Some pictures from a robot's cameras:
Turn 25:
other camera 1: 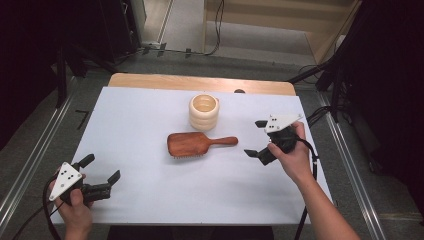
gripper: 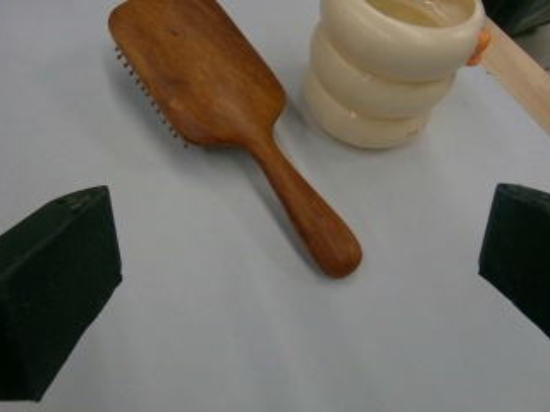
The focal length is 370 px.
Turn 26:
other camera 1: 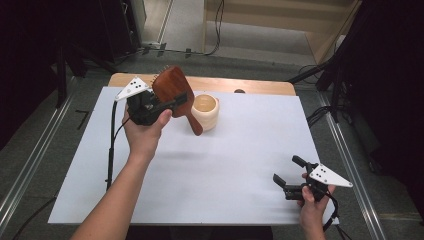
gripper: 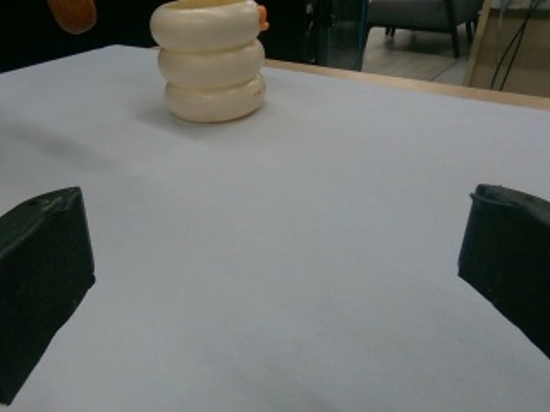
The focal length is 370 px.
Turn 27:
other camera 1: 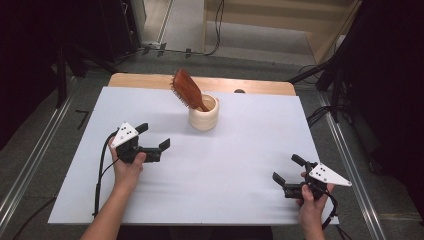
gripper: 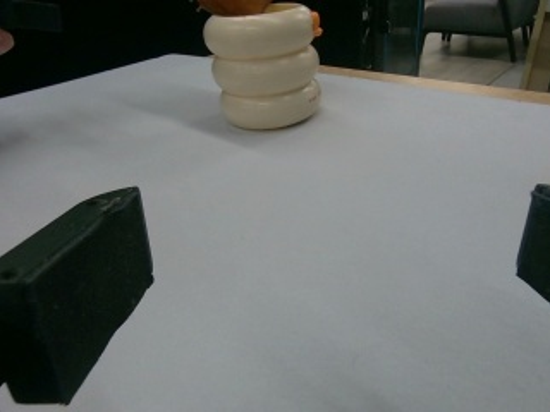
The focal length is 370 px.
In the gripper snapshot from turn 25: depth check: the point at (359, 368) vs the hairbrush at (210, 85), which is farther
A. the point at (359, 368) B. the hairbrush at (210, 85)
B
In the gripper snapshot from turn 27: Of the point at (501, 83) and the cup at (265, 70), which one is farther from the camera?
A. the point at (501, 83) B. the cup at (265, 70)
A
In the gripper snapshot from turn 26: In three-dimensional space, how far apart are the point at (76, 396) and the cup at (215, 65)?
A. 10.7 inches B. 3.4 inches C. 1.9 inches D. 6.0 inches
A
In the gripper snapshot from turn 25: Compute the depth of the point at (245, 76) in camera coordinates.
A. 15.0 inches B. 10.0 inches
B
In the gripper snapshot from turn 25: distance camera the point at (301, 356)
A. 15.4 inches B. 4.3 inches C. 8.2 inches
C
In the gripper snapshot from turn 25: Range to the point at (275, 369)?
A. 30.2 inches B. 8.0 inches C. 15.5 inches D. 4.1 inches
B
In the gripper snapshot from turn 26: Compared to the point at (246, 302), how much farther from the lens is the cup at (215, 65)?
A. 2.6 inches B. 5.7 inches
B
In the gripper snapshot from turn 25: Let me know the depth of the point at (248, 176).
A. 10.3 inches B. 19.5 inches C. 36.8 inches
A
